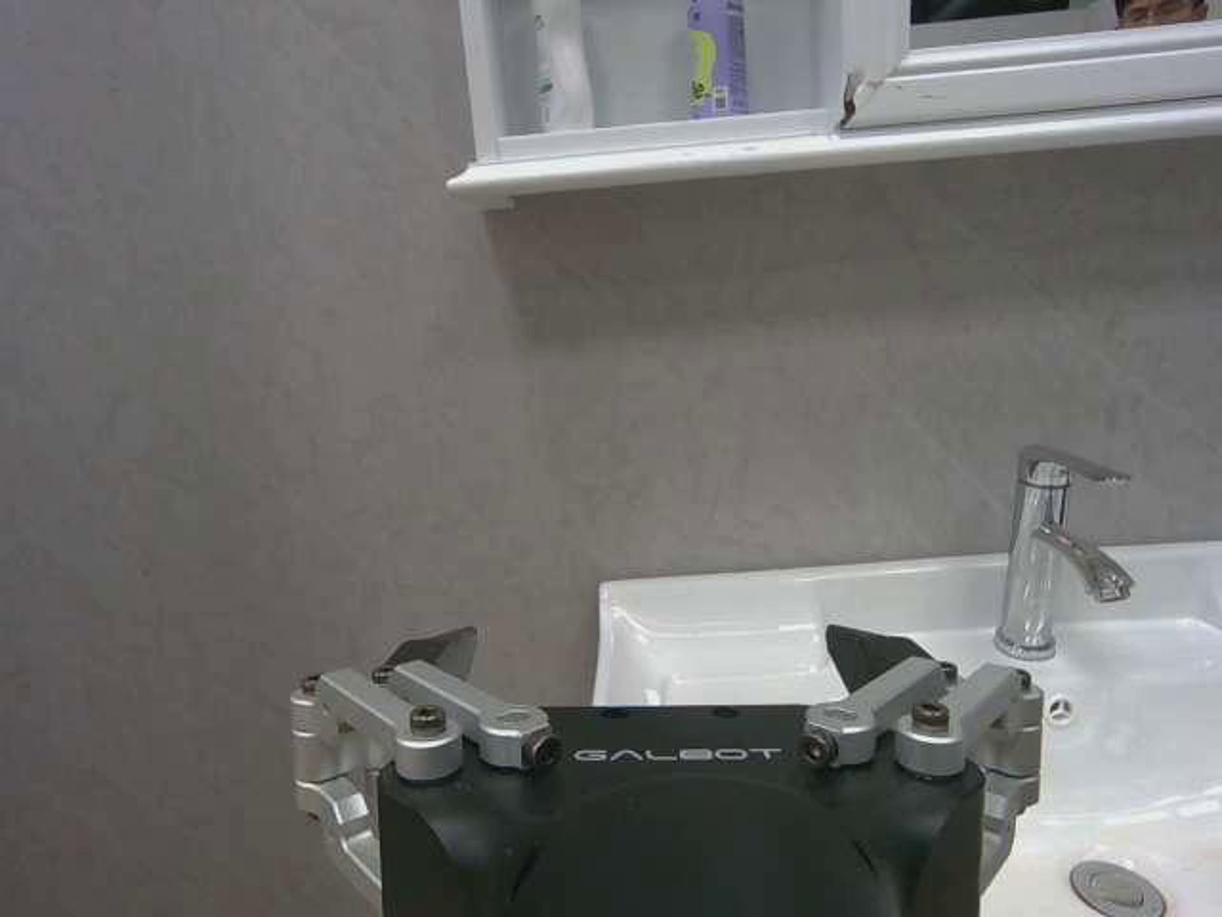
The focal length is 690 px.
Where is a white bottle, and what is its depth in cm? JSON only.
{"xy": [566, 96], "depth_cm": 53.2}
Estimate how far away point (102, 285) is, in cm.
63.5
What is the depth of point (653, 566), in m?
0.691
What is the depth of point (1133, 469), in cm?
65.3
